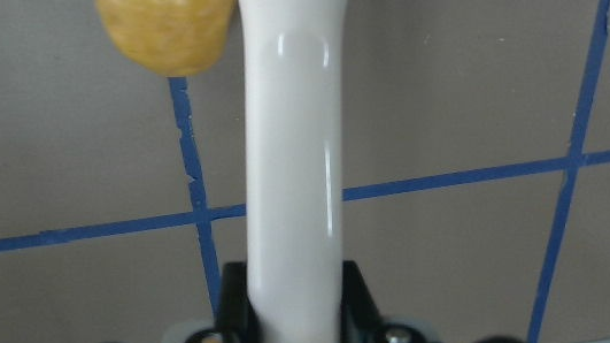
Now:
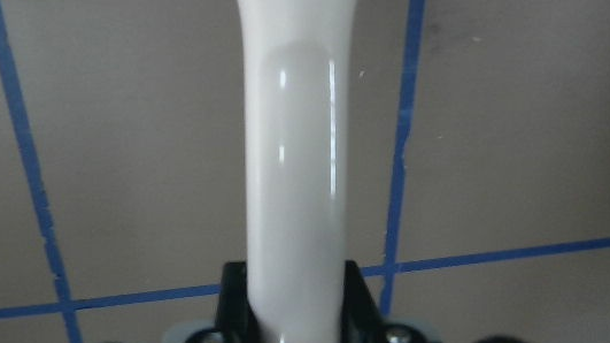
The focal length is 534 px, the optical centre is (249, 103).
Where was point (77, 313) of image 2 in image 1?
[213, 224]
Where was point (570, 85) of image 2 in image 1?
out of view
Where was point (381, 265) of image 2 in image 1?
[565, 157]
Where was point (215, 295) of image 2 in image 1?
[370, 198]
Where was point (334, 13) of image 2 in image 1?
moved
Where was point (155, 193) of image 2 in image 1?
hidden
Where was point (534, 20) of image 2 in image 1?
out of view
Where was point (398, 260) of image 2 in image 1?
[584, 150]
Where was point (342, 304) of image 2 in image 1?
on the gripper
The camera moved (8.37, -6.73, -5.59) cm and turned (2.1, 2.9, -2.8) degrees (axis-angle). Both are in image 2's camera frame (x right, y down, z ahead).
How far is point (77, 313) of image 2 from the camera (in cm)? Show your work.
In image 1: (213, 224)
Lens distortion: small
With the camera's turn undone = (213, 224) rotated by (-2.1, -2.9, 2.8) degrees = (179, 243)
Parallax in x = 179 - 77 = 102 px
Pixels from centre = 179 - 249 = -70 px
Depth = (focal length × move right - pixels from centre × move ahead) / parallax = (534 × 8.37 - (-70) × (-5.59)) / 102 = (4469.58 - 391.3) / 102 = 4078.28 / 102 = 40.0 cm
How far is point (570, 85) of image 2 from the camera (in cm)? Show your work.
In image 1: out of view, so can't triangulate
Depth by eye ≈ 35.8 cm
